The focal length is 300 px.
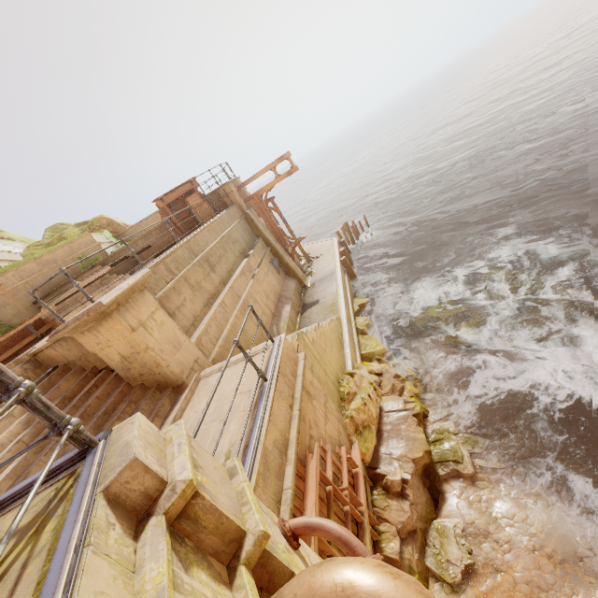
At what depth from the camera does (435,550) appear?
5.73 m

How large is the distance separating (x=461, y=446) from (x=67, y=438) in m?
8.09

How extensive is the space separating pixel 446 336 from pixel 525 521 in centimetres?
616

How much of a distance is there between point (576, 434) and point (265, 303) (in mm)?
10345

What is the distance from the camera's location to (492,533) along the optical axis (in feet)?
18.9

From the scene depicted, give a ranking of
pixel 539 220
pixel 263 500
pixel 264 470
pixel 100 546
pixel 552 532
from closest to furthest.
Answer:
pixel 100 546
pixel 263 500
pixel 264 470
pixel 552 532
pixel 539 220

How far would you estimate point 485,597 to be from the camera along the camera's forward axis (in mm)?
5031

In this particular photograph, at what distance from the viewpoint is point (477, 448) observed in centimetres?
725

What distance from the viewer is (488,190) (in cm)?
2084

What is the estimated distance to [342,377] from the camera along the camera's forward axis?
28.9 feet

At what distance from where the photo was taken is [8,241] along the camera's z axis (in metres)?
20.0

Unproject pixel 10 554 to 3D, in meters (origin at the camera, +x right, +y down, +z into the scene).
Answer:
(-1.55, 1.38, 1.61)

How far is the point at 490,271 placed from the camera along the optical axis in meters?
12.9

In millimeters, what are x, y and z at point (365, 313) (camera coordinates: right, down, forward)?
(3386, 734, 15156)

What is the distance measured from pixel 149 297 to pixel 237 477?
16.9ft

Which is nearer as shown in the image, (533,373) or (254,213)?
(533,373)

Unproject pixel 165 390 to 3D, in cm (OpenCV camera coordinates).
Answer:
(-284, 194, 638)

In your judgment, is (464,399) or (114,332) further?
(464,399)

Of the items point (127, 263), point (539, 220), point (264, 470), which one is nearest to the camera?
point (264, 470)

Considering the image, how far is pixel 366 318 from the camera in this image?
13.7 m

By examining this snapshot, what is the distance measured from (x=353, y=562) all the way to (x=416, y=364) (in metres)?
9.64

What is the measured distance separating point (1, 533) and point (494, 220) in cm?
2089

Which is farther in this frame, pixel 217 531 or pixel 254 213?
pixel 254 213
